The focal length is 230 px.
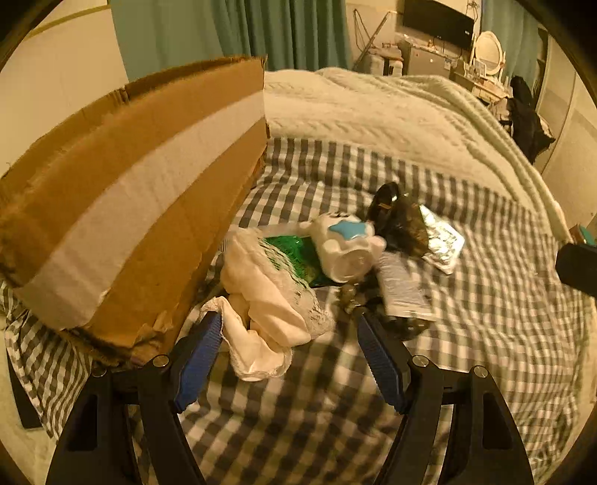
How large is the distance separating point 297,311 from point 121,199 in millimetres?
103

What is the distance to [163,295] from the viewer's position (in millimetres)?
111

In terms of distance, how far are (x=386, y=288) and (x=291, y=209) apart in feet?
0.430

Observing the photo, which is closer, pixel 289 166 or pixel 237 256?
pixel 237 256

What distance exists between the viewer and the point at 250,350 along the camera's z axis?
11.4 centimetres

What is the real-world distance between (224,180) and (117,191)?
106mm

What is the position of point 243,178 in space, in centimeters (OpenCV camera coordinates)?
(-4.7, -7.2, 20.6)

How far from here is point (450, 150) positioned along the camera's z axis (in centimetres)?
26.0

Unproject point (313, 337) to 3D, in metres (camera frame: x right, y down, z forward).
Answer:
(0.013, 0.050, 0.129)

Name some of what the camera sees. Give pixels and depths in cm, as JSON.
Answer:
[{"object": "cardboard box", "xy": [142, 194], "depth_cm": 8.2}, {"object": "white cloth", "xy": [261, 299], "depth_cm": 12.1}]

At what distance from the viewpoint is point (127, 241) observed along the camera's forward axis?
78mm

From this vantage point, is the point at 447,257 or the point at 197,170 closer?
the point at 197,170

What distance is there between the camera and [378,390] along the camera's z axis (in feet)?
0.362

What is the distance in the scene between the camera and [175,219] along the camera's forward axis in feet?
0.368

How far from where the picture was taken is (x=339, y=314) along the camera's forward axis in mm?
147

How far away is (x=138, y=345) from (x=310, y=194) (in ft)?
0.709

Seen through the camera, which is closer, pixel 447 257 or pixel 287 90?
pixel 447 257

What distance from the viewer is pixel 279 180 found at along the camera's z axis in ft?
0.868
